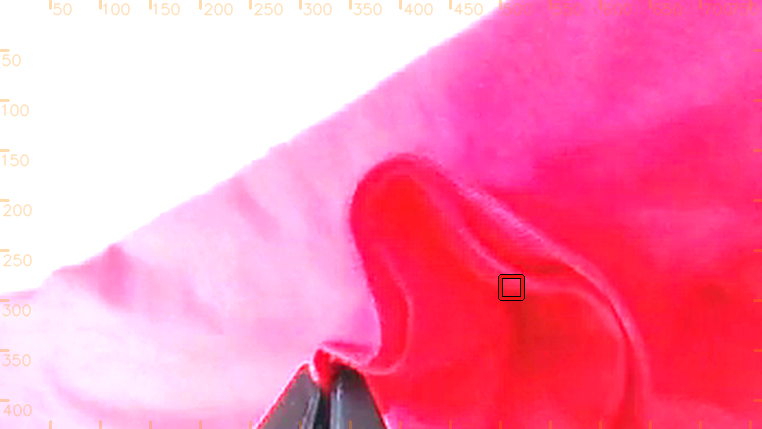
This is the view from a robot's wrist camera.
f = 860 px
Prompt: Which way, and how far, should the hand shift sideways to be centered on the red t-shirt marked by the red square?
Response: 0.036 m right

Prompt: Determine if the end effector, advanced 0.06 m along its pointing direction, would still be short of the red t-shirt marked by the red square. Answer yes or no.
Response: no

